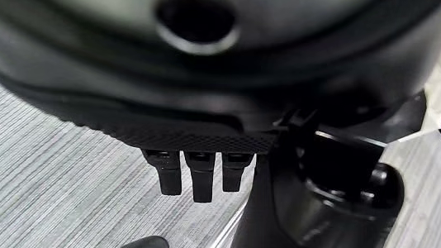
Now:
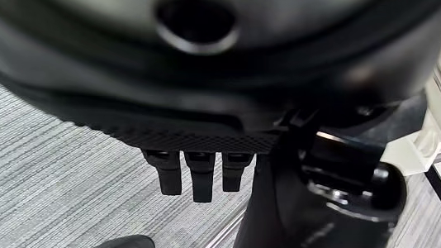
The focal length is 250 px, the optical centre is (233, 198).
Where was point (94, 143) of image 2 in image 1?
[95, 153]
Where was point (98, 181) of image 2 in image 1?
[105, 190]
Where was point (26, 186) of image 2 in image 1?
[39, 205]
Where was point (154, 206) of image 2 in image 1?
[162, 206]
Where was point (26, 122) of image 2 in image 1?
[28, 143]
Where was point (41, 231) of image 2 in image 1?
[60, 245]
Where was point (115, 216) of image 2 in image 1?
[126, 221]
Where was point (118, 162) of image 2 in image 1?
[121, 168]
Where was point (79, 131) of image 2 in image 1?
[79, 142]
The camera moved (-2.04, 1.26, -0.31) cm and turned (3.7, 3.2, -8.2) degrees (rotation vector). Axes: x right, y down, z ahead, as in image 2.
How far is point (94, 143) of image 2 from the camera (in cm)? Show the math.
Match in image 1: (95, 153)
Lens distortion: small
Without the rotation = (95, 153) rotated by (-3.7, -3.2, 8.2) degrees = (85, 148)
Disparity in x = 85 - 94 = -9 px, too small to triangulate
Depth by eye: about 57.2 cm
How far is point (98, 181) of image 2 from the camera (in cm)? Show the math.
Match in image 1: (105, 190)
Lens distortion: small
Without the rotation = (105, 190) rotated by (-3.7, -3.2, 8.2) degrees = (89, 186)
Disparity in x = 89 - 98 = -9 px, too small to triangulate
Depth by eye: about 56.8 cm
